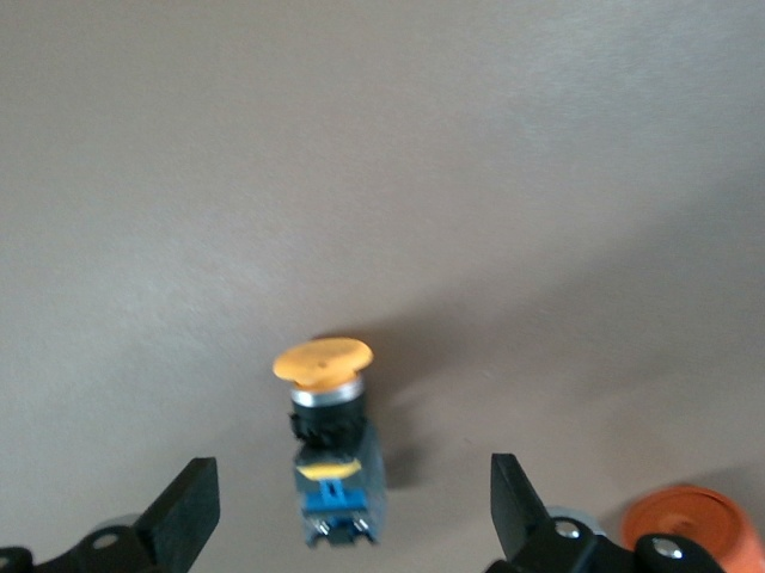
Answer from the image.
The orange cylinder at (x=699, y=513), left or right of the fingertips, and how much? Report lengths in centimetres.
The horizontal offset in the image from the tool tip to the orange cylinder at (x=699, y=513) is 13.6 centimetres right.
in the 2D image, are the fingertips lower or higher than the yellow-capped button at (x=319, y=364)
The fingertips are lower in the 2D image.
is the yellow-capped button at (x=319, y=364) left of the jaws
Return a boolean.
True
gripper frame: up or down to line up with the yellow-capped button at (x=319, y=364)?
In gripper coordinates, pointing straight at the yellow-capped button at (x=319, y=364) requires the gripper to move up.
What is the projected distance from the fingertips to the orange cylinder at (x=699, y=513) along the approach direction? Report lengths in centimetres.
In the pointing direction, the distance still to close between the jaws and the orange cylinder at (x=699, y=513) is 1.7 centimetres.
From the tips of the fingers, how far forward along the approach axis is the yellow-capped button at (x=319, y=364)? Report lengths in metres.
Depth-wise, along the approach, the yellow-capped button at (x=319, y=364) lies in front of the fingers by 0.018 metres.
